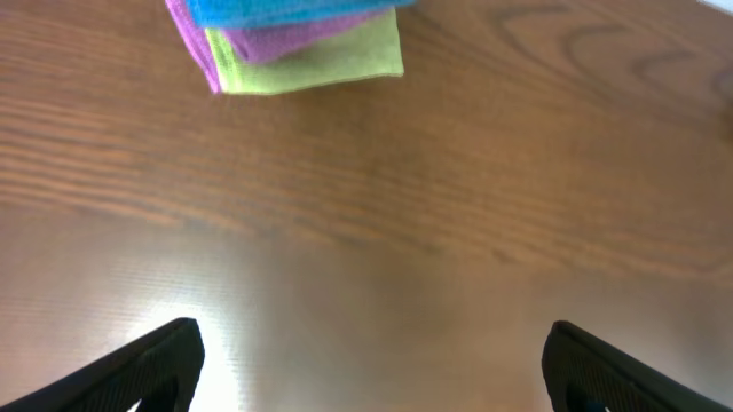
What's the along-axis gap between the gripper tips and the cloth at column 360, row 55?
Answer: 25.3 cm
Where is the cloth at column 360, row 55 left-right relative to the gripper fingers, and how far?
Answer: 0.7 cm left
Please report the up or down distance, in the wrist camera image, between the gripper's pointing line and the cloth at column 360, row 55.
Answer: 5.0 cm up
